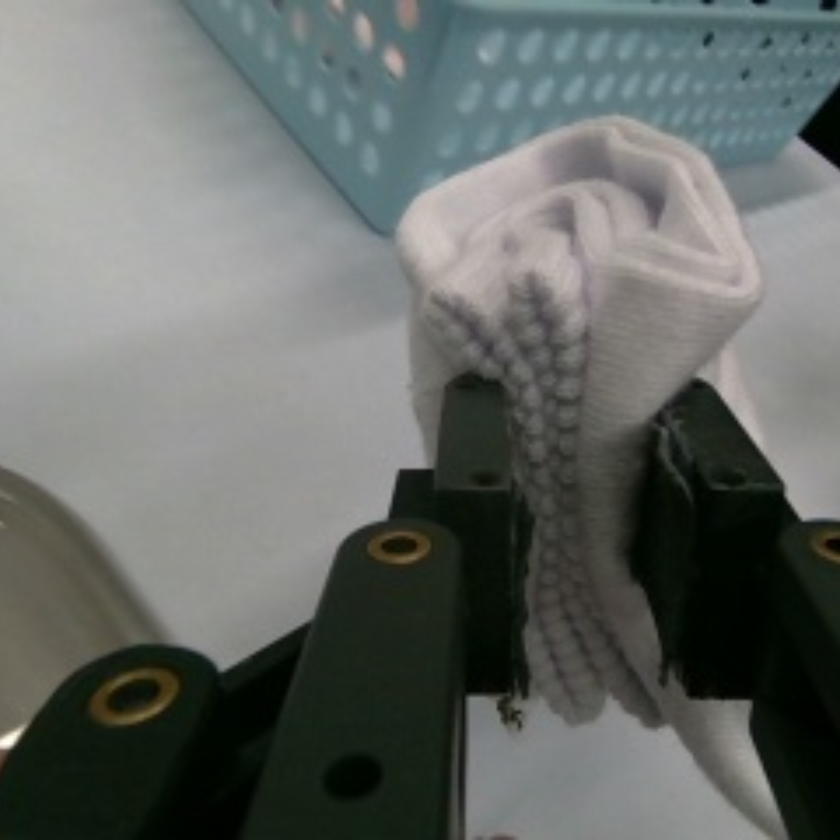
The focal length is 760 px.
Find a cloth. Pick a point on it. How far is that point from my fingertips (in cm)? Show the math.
Where the fingertips would meet: pixel (563, 433), depth ≈ 11.2 cm
Cloth: pixel (575, 253), depth ≈ 9.6 cm
Forward = object depth - fingertip depth = 9.6 - 11.2 = -1.6 cm
Right of the fingertips ≈ 0.0 cm
Down from the fingertips ≈ -2.3 cm
Total distance = √(forward² + right² + down²) = √((-1.6)² + 0.0² + (-2.3)²) = 2.8 cm
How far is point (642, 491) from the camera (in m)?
0.099
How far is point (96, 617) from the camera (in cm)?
14.4
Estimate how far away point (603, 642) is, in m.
0.108
